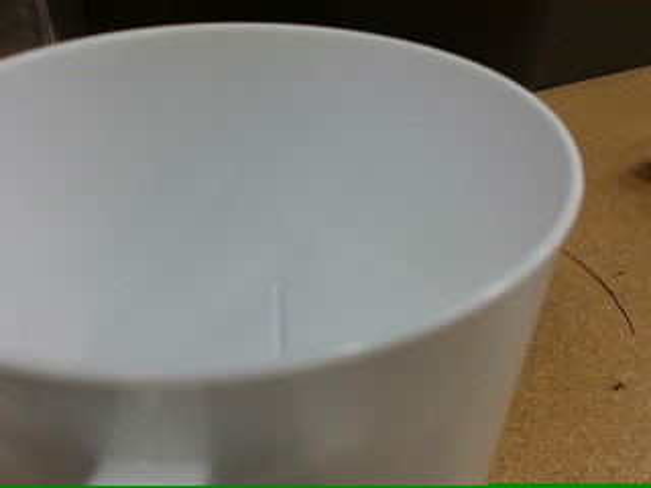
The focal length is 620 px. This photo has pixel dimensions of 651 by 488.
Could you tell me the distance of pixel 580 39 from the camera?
77.5cm

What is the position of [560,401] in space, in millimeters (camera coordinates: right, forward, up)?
(122, 341, -86)

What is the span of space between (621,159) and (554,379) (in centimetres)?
33.3

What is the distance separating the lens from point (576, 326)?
395 mm

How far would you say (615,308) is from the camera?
1.344 ft

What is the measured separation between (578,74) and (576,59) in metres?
0.021

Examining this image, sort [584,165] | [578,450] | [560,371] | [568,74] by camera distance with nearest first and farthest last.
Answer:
[578,450] < [560,371] < [584,165] < [568,74]

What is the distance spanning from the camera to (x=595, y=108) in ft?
2.355

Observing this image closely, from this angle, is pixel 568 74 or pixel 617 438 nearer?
pixel 617 438

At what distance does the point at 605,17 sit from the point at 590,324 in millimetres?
538

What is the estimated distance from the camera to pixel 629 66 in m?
0.849

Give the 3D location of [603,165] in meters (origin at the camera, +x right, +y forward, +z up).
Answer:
(0.253, 0.595, 0.074)

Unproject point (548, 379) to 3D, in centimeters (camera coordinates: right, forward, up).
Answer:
(12.0, 35.5, -7.7)

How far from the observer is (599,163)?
59.7 centimetres

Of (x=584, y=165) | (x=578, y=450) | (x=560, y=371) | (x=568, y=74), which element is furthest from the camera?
(x=568, y=74)

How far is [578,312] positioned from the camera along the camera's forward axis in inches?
16.02

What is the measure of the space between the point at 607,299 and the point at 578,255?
55mm

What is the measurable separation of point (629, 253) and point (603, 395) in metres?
0.159

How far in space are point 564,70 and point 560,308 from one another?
0.473 meters

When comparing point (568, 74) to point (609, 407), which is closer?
point (609, 407)

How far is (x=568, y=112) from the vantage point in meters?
0.707

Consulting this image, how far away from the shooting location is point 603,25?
0.785m
